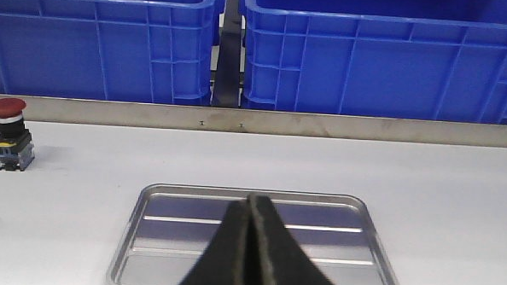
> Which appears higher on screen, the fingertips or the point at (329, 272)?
The fingertips.
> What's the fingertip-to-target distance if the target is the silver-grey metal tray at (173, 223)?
0.311 meters.
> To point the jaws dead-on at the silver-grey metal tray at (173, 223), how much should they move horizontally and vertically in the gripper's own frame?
Left: 0.072 meters and down: 0.171 meters.
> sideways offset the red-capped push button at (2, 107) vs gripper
Left: 0.262 meters.
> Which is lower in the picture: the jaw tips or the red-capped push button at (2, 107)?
The jaw tips.
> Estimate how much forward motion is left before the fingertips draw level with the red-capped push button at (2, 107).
0.328 meters.
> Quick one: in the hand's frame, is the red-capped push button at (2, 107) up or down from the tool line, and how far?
Down: 0.081 meters.
